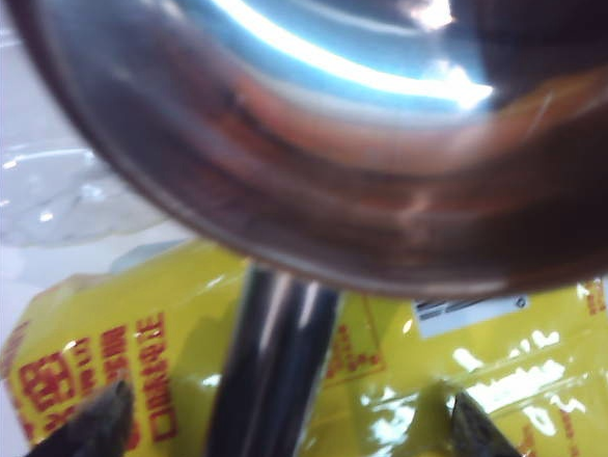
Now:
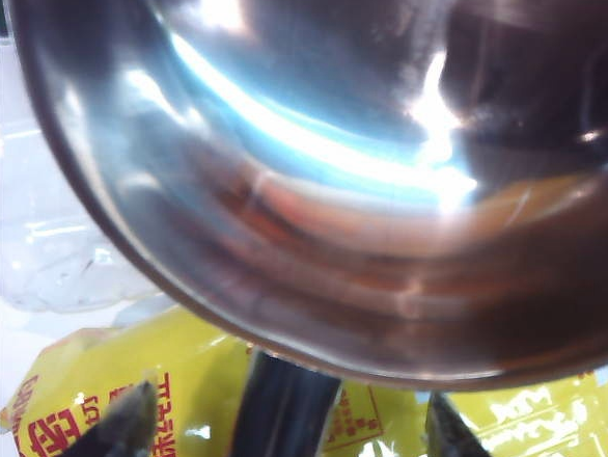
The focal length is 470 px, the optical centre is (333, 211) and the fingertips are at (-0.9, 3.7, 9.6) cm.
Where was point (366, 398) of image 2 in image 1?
[367, 332]
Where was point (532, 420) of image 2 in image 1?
[541, 356]
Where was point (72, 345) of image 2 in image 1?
[63, 290]
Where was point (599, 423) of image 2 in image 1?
out of view
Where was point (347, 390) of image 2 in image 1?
[346, 324]
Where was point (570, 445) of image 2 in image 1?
[581, 383]
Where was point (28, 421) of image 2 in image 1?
[19, 365]
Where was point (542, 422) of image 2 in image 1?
[551, 358]
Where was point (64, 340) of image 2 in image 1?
[56, 286]
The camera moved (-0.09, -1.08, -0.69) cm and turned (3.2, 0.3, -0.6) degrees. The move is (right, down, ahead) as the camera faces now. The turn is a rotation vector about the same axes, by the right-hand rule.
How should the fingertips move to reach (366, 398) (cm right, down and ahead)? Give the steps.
Match in image 1: (367, 332)
Lens distortion: small
With the camera's turn undone = (367, 332) rotated by (-3.2, -0.3, 0.6) degrees = (364, 361)
Parallax in y = 361 - 398 = -37 px
Pixels from centre = 361 - 211 = 150 px
Depth = (focal length * move down - pixels from centre * move ahead) / parallax = (470 * (-1.08) - 150 * (-0.69)) / (-37) = (-507.6 - (-103.5)) / (-37) = -404.1 / (-37) = 10.9 cm
Right of the camera = (x - centre x) * depth / focal length = (366 - 333) * 10.9 / 470 = 0.8 cm
Down from the camera = (y - centre y) * depth / focal length = (398 - 211) * 10.9 / 470 = 4.3 cm
Offset = (right, down, depth) - fingertips = (0.8, 4.3, 10.9) - (-0.9, 3.7, 9.6) = (1.7, 0.6, 1.3) cm
Between the fingers? maybe
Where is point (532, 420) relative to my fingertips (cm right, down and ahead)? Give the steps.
Match in image 1: (541, 356)
Lens distortion: small
With the camera's turn undone = (541, 356) rotated by (-3.2, -0.3, 0.6) degrees = (540, 387)
Parallax in y = 387 - 420 = -33 px
Pixels from centre = 387 - 211 = 176 px
Depth = (focal length * move down - pixels from centre * move ahead) / parallax = (470 * (-1.08) - 176 * (-0.69)) / (-33) = (-507.6 - (-121.44)) / (-33) = -386.16 / (-33) = 11.7 cm
Right of the camera = (x - centre x) * depth / focal length = (532 - 333) * 11.7 / 470 = 5.0 cm
Down from the camera = (y - centre y) * depth / focal length = (420 - 211) * 11.7 / 470 = 5.2 cm
Offset = (right, down, depth) - fingertips = (5.0, 5.2, 11.7) - (-0.9, 3.7, 9.6) = (5.9, 1.5, 2.1) cm
Between the fingers? no
